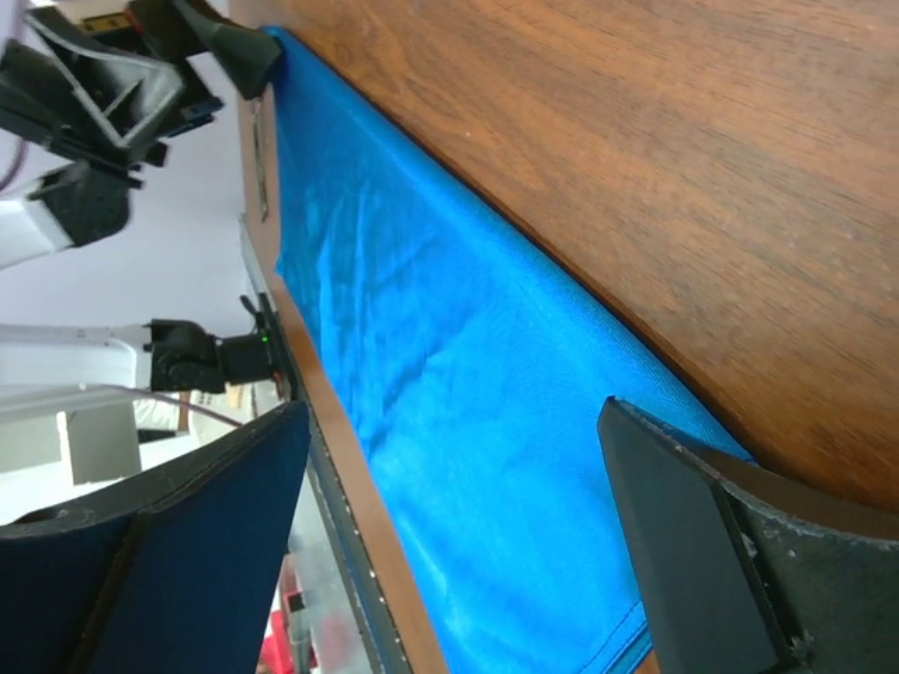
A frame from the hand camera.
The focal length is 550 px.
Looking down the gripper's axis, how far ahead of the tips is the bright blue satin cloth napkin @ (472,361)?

5.6 cm or so.

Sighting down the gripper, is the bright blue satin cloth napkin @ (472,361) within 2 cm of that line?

No

